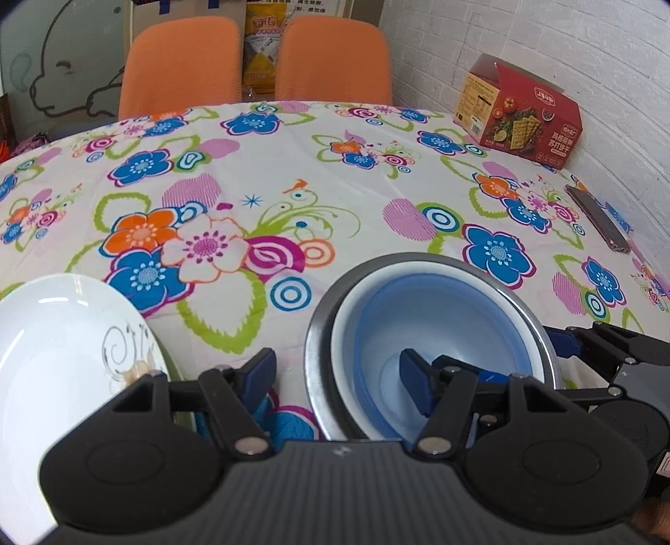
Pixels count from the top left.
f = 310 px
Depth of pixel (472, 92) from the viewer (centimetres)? 48.4
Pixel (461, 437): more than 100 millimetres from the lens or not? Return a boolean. false
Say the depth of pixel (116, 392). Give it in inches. 4.9
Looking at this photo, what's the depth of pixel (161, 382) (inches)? 3.1
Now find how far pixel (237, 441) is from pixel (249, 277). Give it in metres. 0.168
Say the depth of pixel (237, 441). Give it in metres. 0.060
